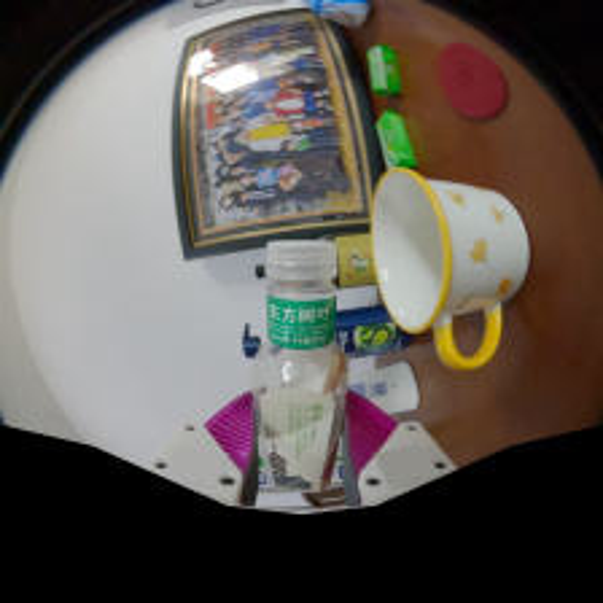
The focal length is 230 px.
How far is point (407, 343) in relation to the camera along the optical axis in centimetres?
30.8

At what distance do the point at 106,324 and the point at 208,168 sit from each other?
48.4 centimetres

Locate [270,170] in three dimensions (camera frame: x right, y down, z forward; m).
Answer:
(-0.050, -0.199, 0.321)

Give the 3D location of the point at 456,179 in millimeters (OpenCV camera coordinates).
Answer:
(138, -109, 155)

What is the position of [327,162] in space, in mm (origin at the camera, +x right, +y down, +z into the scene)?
(36, -206, 308)

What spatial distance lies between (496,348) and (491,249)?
10.2cm

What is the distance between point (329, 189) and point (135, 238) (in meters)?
0.410

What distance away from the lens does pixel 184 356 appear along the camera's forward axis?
49.2 centimetres

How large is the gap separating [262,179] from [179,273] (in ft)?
0.836

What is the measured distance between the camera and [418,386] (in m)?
0.293

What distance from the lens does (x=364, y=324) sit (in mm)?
293

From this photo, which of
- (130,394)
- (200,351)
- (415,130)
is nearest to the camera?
(415,130)

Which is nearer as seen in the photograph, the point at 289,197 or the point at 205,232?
the point at 289,197

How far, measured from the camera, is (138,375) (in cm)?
50.7

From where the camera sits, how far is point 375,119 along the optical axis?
26.3 cm

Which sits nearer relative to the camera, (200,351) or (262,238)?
(262,238)

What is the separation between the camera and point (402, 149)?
0.210m

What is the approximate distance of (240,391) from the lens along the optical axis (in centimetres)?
52.8

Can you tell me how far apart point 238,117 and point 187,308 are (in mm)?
388

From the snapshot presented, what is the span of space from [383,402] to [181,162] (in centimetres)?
49.3

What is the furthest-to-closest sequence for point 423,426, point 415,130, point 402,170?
point 423,426, point 415,130, point 402,170

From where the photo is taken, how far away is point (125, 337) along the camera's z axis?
18.56 inches

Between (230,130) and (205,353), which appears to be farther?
(205,353)
